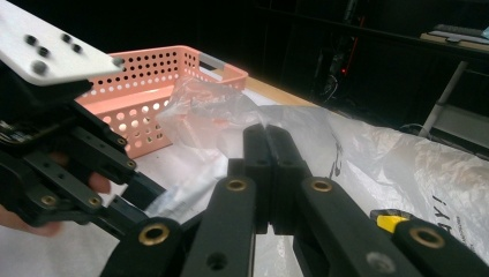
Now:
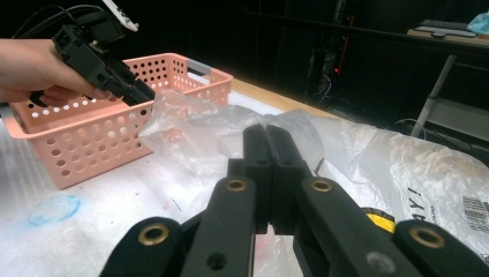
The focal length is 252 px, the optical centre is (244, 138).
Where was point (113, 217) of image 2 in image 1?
hidden
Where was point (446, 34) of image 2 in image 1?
[461, 39]
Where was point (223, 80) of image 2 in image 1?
[237, 76]
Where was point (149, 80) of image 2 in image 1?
[159, 72]
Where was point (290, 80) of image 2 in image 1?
[296, 78]
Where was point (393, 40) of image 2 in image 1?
[407, 44]
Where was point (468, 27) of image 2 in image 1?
[483, 33]
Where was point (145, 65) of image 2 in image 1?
[157, 56]
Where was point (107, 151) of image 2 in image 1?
hidden
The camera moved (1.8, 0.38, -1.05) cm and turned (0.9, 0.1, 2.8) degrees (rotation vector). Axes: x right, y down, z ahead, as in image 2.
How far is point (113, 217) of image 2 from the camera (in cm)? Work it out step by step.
In image 1: hidden, so can't triangulate
Depth by eye ≈ 26.8 cm
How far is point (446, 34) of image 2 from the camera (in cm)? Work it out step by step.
In image 1: (461, 39)
Lens distortion: small
Corrected for the turn = (461, 39) rotated by (-0.9, -0.1, -2.8) degrees = (454, 33)
Shift in x = 454 - 446 = 8 px, too small to triangulate
Depth by eye ≈ 94.7 cm
